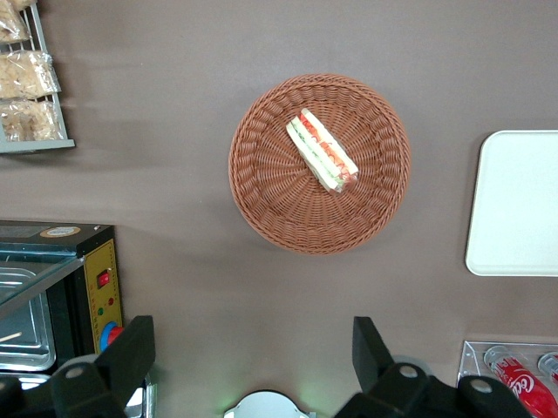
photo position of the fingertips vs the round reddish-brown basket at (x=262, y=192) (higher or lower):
lower
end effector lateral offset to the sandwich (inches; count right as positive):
2.9
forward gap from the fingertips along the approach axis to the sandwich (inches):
13.8
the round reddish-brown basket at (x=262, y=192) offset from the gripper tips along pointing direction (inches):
17.6
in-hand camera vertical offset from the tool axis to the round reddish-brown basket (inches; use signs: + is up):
0.7
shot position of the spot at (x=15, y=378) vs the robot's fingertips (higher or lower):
lower
